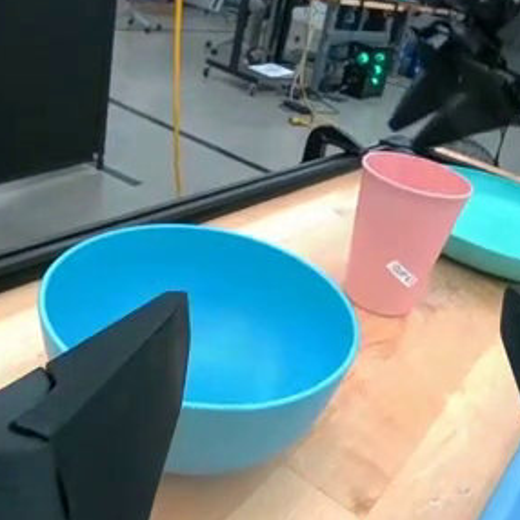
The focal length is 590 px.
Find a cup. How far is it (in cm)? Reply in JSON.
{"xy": [413, 191], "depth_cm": 39.6}
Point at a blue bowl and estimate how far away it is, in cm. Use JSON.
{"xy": [271, 313], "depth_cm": 34.3}
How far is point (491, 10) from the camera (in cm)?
42.2
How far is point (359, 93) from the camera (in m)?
4.89
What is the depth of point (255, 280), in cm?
35.0
